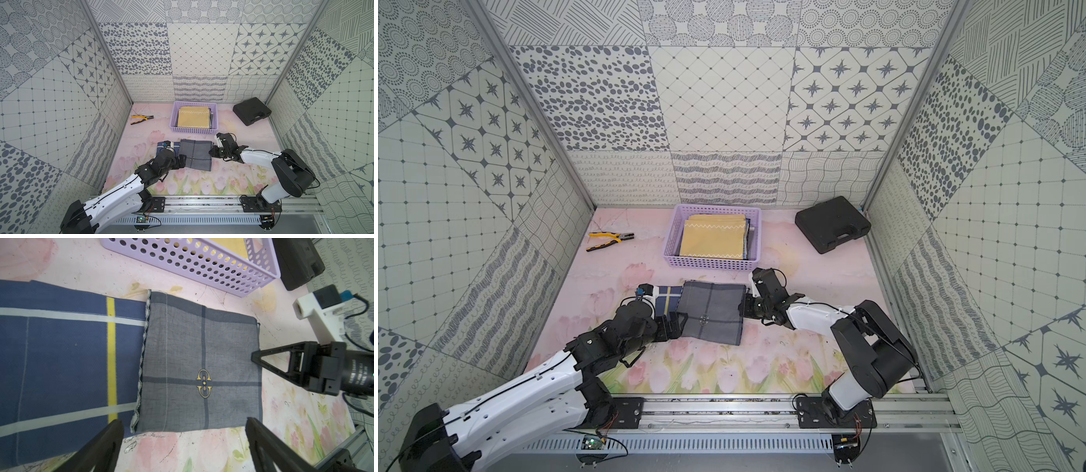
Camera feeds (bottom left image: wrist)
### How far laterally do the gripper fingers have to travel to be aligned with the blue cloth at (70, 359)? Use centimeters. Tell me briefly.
12.7 cm left.

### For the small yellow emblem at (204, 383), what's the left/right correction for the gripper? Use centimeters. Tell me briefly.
For the small yellow emblem at (204, 383): 3.0 cm right.

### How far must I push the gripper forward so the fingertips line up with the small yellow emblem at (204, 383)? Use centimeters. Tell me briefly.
Approx. 10.5 cm.

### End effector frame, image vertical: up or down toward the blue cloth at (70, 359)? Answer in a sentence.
I'd say up.

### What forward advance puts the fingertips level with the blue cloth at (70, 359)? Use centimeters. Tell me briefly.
The blue cloth at (70, 359): 6.4 cm.

